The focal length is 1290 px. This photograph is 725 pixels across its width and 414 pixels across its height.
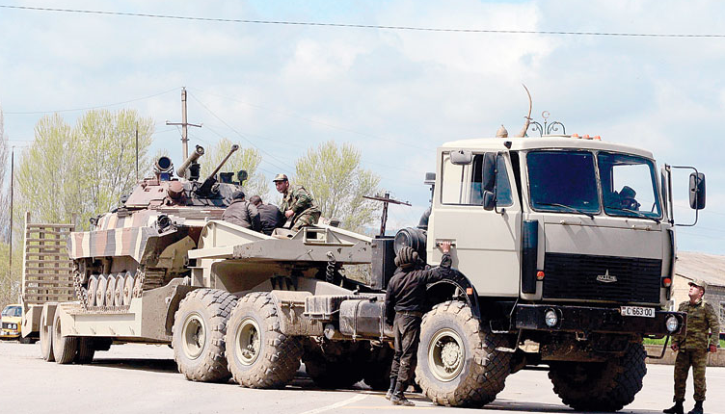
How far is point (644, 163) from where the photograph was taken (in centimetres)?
1497

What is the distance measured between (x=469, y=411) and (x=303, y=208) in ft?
21.1

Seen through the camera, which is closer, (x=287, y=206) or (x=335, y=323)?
(x=335, y=323)

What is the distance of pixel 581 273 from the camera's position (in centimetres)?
1430

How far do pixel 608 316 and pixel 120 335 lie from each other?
9233mm

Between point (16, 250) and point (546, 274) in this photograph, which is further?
point (16, 250)

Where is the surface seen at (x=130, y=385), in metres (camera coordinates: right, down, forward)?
(-3.07, 2.37, 17.07)

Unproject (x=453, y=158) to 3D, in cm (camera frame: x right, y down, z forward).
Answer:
(101, -54, 1432)

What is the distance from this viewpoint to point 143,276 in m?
20.8

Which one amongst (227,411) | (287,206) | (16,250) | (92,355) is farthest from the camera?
(16,250)

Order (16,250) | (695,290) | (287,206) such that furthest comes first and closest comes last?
(16,250)
(287,206)
(695,290)

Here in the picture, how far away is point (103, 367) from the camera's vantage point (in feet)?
72.8

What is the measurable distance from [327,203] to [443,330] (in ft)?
139

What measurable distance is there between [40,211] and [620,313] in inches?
1914

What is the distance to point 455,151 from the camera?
14.4 meters

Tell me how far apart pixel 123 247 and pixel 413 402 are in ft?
27.0

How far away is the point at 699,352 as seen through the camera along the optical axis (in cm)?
1594

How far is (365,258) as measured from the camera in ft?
58.4

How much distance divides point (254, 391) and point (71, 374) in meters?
4.19

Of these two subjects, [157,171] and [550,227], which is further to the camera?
[157,171]

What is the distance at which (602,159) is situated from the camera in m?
14.7

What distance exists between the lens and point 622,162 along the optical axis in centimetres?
1480

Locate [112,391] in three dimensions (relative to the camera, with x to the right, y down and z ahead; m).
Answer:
(-3.11, 2.29, 16.00)
